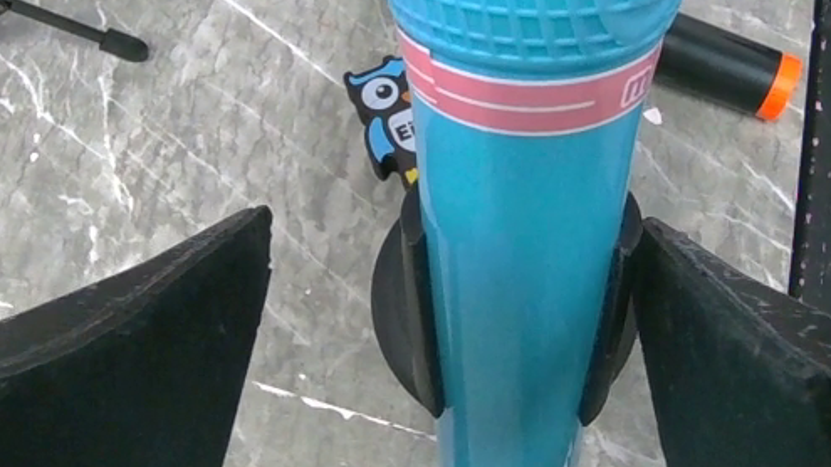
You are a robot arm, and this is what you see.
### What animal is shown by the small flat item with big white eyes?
An owl

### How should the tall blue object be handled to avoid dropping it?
Grip its narrower body firmly and keep it upright

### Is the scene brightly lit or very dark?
Brightly lit

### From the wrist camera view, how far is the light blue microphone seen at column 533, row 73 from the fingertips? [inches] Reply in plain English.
It's 2.7 inches.

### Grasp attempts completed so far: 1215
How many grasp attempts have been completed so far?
So far, 1215 grasp attempts have been completed.

